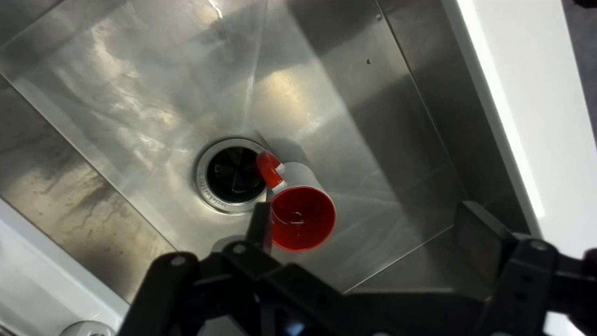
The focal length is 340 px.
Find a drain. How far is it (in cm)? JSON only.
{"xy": [231, 183], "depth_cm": 51.8}
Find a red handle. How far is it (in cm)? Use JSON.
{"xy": [270, 166], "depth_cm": 39.4}
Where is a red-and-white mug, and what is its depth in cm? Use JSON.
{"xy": [303, 209], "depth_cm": 45.0}
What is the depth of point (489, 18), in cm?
28.9
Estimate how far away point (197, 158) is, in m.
0.47
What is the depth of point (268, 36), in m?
0.42
